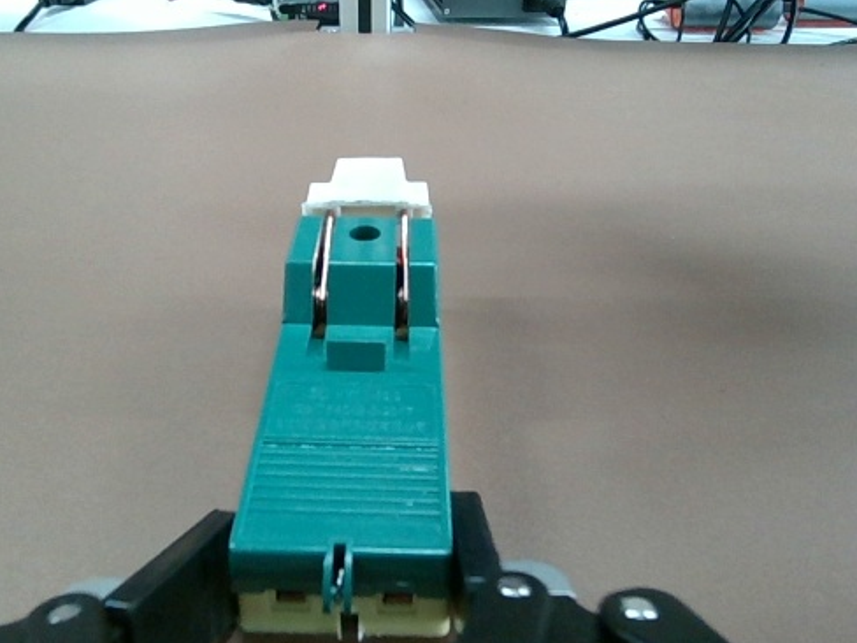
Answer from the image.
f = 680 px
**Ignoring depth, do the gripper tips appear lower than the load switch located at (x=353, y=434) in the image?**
Yes

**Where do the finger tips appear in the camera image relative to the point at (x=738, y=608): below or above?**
Above

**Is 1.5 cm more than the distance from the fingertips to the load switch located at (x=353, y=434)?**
No

